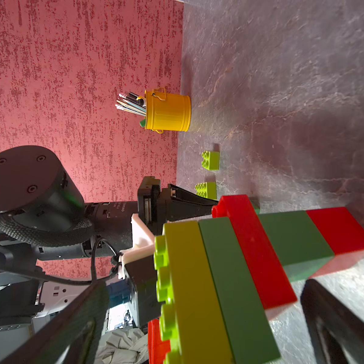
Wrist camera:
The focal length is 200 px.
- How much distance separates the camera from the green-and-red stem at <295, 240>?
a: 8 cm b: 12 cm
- b
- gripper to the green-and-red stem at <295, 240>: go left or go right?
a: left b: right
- b
